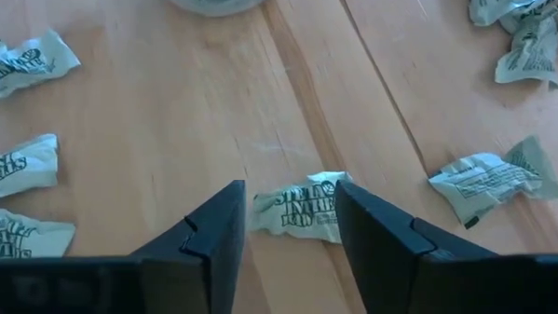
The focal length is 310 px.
> Tell me the along-axis distance from the gripper's tips to the packet @ x=478, y=182. [millimeters]
18 millimetres
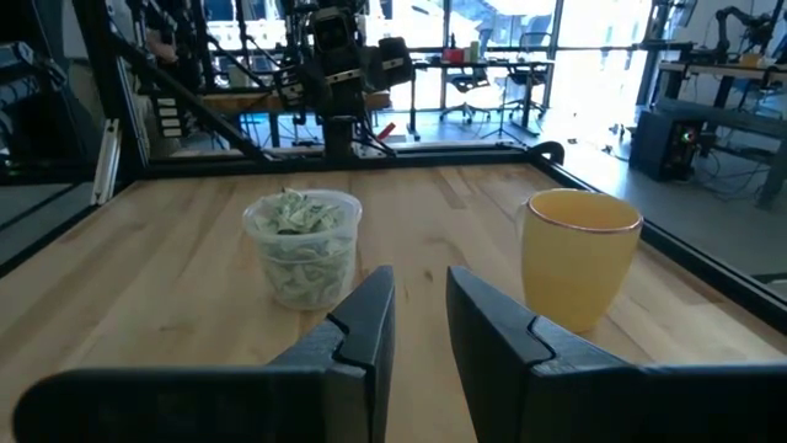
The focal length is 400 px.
> Tell me the along-axis distance from the gripper's tips to the cup @ x=592, y=213.
[A] 129 millimetres
[B] 73 millimetres
[C] 228 millimetres
C
